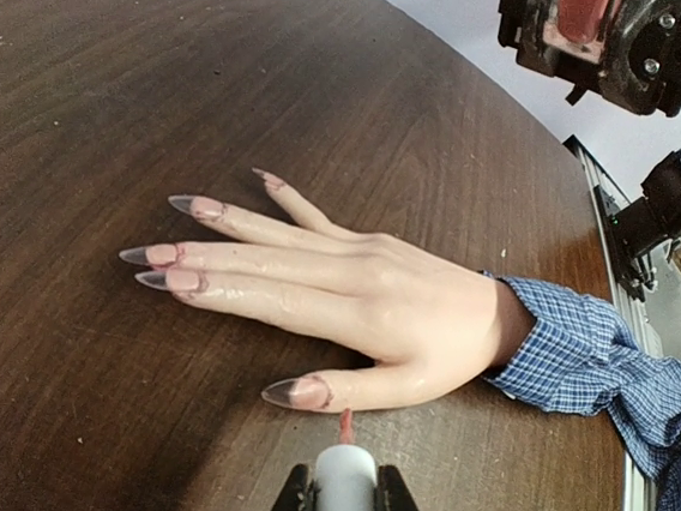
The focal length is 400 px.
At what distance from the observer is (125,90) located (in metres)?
0.197

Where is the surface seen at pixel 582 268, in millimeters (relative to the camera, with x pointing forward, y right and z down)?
(363, 247, 11)

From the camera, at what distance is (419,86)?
37.7 cm

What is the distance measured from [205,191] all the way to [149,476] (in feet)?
0.433

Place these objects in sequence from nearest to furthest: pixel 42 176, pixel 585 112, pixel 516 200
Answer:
pixel 42 176, pixel 516 200, pixel 585 112

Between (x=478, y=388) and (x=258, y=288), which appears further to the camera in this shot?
(x=478, y=388)

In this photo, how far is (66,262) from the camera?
13.9 cm

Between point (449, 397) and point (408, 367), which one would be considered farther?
point (449, 397)

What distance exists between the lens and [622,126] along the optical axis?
552 mm

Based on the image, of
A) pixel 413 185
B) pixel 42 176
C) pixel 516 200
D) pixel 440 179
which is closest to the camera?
pixel 42 176

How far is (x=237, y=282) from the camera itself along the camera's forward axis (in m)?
0.135

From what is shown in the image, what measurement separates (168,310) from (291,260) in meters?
0.055

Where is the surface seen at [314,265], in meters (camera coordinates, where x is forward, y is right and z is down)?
(0.166, -0.011, 0.004)

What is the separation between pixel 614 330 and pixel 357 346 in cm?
17.1

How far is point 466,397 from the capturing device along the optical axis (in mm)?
203

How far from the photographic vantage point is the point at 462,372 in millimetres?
179

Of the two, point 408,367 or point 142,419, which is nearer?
point 142,419

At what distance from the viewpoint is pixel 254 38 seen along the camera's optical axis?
0.933 ft

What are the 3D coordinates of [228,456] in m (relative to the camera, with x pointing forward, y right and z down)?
(0.134, -0.042, 0.075)

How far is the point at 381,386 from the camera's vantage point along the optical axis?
0.157 meters

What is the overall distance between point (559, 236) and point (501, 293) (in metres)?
0.216

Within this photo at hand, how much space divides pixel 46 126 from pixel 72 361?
0.404 ft

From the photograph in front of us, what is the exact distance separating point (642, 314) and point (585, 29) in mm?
449
